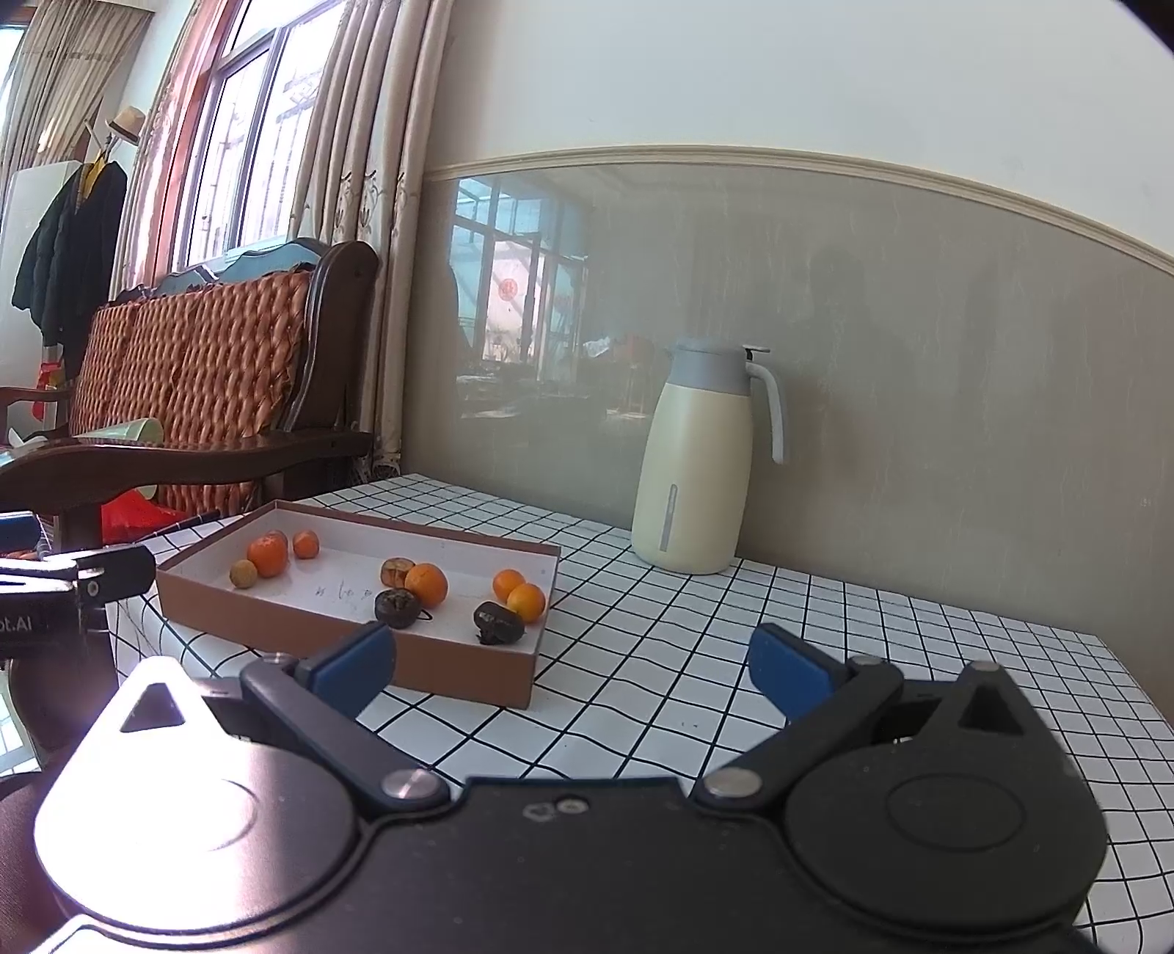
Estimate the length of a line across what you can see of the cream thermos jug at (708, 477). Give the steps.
Actual size ≈ 26.6 cm
Edges: (689, 571), (737, 345)
Apparent size = √((737 − 689)² + (571 − 345)²) = 231 px
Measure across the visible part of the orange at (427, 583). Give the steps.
Actual size ≈ 4.0 cm
Edges: (411, 567), (443, 599)
Apparent size = √((443 − 411)² + (599 − 567)²) = 45 px
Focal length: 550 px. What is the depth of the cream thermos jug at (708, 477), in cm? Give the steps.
Distance = focal length × actual size / apparent size = 550 × 26.6 / 231 = 63.3 cm
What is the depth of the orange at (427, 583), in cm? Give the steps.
Distance = focal length × actual size / apparent size = 550 × 4.0 / 45 = 48.9 cm
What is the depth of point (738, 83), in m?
0.615
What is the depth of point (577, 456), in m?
0.825
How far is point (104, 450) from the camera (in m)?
0.463
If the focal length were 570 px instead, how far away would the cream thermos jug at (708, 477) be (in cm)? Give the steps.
Distance = focal length × actual size / apparent size = 570 × 26.6 / 231 = 65.6 cm
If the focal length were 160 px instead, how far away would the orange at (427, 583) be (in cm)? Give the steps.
Distance = focal length × actual size / apparent size = 160 × 4.0 / 45 = 14.2 cm
